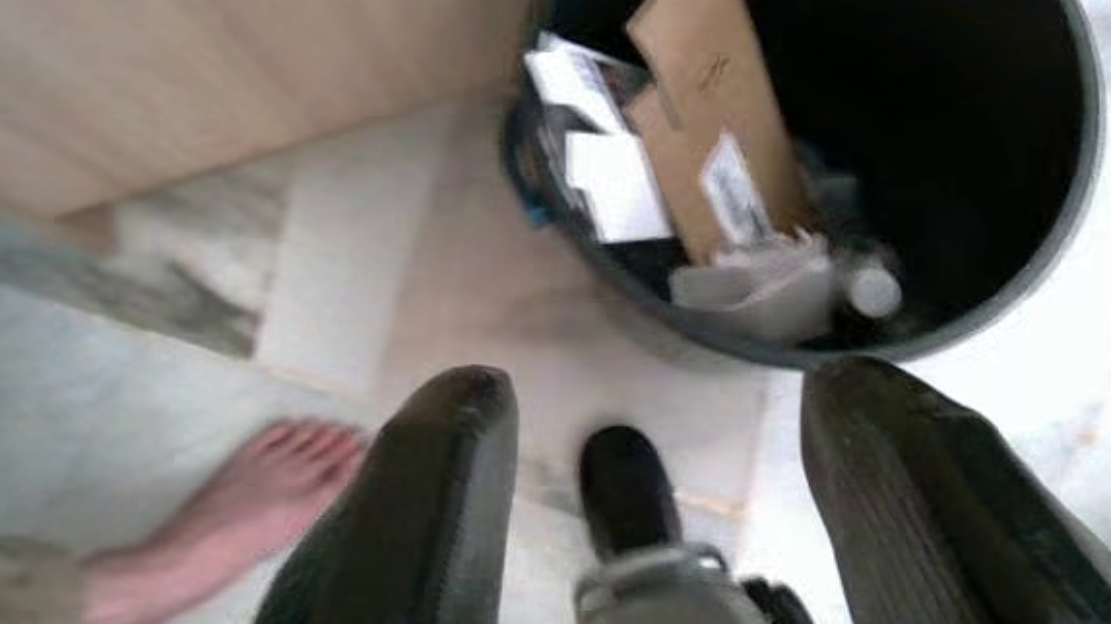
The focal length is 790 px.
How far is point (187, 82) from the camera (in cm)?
48.9
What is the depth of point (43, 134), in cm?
49.1
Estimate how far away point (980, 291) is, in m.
0.424
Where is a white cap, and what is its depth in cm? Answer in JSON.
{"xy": [873, 291], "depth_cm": 50.4}
